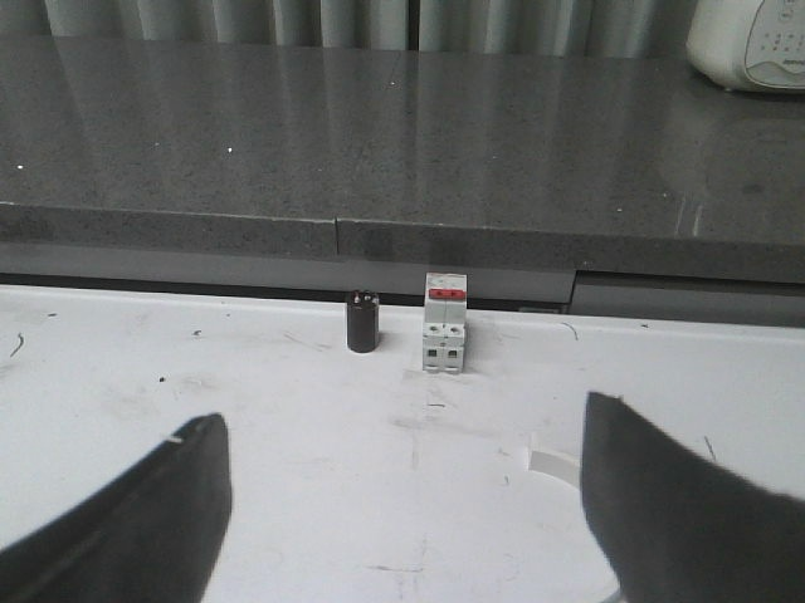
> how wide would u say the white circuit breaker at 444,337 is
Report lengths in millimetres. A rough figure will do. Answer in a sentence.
A grasp on the white circuit breaker at 444,337 requires a jaw opening of about 34 mm.
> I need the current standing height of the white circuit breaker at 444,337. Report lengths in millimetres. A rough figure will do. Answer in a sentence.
The white circuit breaker at 444,337 rises 72 mm from the tabletop.
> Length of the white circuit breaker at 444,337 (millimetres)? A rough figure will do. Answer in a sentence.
In the real world, the longest dimension of the white circuit breaker at 444,337 is about 82 mm.
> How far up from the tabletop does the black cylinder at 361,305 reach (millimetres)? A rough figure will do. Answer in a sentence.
In this pose, the height of the black cylinder at 361,305 is 52 mm.
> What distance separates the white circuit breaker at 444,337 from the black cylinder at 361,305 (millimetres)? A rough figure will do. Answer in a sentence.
Going straight from the white circuit breaker at 444,337 to the black cylinder at 361,305 covers 77 mm.
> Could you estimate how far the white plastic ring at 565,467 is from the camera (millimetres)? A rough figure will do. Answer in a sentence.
The white plastic ring at 565,467 has a depth from the camera of 440 mm.
